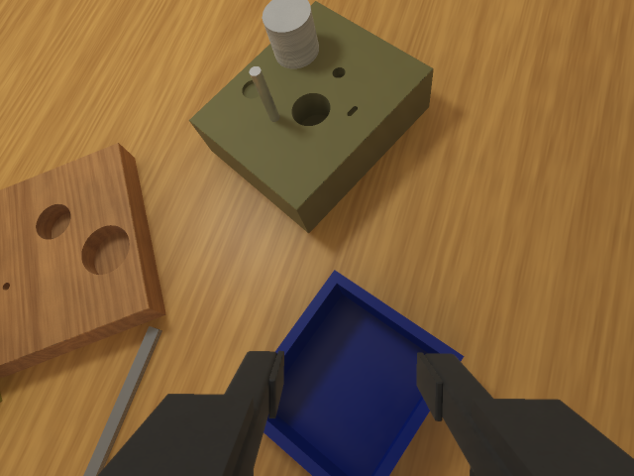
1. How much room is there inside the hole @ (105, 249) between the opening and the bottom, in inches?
0.6
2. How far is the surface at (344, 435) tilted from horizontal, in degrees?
0
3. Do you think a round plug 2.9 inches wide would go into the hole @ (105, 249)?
No.
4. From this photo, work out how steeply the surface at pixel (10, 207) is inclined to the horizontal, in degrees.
0
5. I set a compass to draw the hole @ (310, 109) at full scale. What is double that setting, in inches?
1.2
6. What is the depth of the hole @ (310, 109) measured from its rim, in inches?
1.1
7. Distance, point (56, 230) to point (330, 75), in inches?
10.7
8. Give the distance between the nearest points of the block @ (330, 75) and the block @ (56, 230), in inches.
2.8
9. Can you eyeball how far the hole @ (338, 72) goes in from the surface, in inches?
0.3
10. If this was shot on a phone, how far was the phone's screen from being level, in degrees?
22
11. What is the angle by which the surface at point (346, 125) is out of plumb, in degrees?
90
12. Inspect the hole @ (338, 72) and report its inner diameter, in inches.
0.4
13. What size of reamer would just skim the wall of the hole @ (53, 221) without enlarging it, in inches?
1.3
